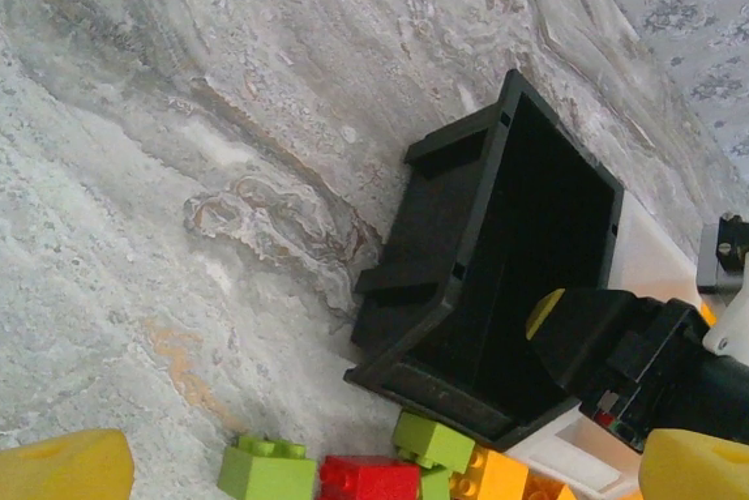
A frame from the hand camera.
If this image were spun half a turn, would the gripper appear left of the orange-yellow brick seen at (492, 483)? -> no
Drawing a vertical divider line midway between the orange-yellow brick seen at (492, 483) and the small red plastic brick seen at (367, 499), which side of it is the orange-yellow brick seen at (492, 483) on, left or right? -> right
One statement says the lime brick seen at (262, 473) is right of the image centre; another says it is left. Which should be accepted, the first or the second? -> the second
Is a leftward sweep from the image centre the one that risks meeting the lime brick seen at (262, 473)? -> yes
